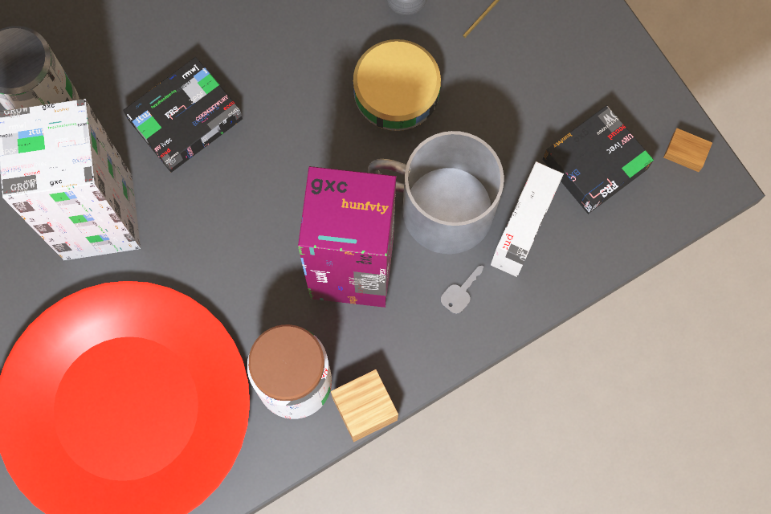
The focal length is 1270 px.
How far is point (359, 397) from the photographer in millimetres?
1136

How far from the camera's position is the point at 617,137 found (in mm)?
1215

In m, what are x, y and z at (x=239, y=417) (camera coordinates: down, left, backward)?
(0.146, 0.133, -1.156)

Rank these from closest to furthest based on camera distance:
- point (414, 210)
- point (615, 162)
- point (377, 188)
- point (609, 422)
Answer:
1. point (377, 188)
2. point (414, 210)
3. point (615, 162)
4. point (609, 422)

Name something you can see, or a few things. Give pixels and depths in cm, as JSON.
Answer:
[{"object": "plate", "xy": [122, 403], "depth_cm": 117.5}, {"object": "box", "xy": [183, 114], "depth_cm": 121.9}]

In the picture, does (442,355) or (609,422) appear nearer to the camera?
(442,355)

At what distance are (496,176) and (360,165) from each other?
0.497ft

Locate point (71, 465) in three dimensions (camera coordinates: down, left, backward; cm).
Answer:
(19.1, 28.7, -115.9)

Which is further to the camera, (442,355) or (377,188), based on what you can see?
(442,355)

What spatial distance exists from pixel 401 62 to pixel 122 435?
44.1 centimetres

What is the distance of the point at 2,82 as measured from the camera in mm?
1127

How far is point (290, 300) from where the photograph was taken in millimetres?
1204

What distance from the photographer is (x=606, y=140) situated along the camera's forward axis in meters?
1.214

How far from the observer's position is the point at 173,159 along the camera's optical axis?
3.973 feet

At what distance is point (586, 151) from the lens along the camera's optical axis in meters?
1.211

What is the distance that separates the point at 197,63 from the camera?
123.2 cm

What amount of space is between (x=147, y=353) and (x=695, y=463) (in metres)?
1.067

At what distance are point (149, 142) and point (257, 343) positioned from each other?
257 mm
